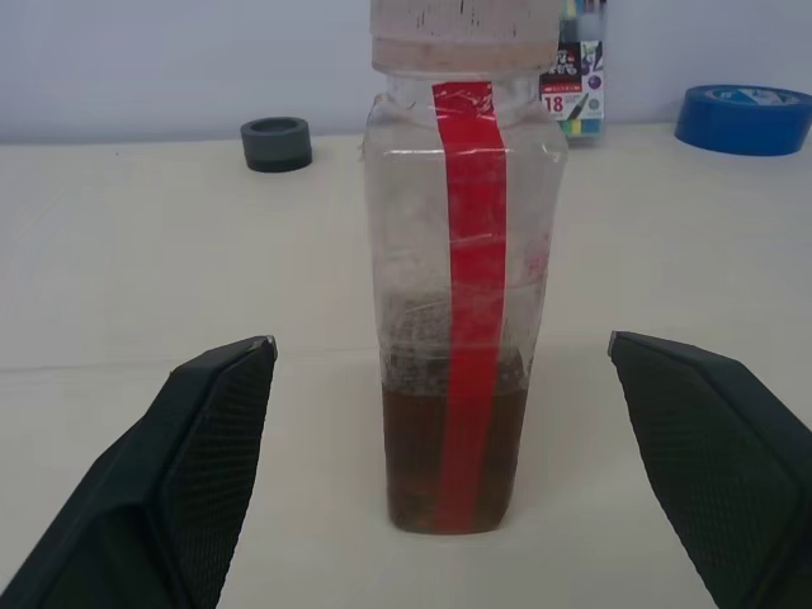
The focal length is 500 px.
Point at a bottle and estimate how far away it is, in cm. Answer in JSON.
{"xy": [466, 149], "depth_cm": 10.2}
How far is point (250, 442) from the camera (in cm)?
8.5
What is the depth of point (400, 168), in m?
0.105
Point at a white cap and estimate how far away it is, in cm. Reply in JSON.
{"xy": [449, 37], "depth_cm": 9.7}
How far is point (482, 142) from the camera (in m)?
0.103
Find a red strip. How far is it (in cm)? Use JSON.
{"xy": [466, 117], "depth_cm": 10.5}
